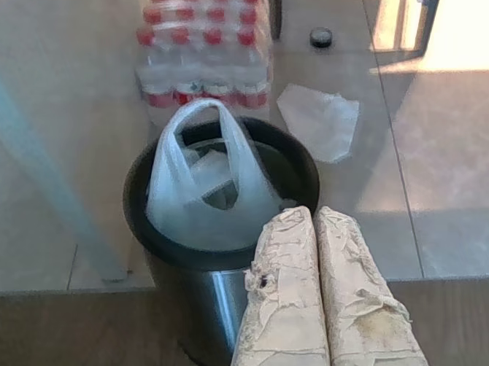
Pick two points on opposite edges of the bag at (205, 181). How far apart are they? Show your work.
Real size ≈ 13.2 cm
Opposite edges: (146, 214), (255, 155)
Size in pixels = √((255 - 146)² + (214 - 155)²) = 124 px
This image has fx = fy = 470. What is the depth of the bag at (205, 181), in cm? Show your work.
Distance = focal length · real size / size in pixels = 470 · 13.2 / 124 = 50.0 cm
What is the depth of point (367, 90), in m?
1.060
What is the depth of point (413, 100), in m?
1.043
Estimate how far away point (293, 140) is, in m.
0.546
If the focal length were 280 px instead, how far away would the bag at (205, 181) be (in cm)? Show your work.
Distance = focal length · real size / size in pixels = 280 · 13.2 / 124 = 29.8 cm
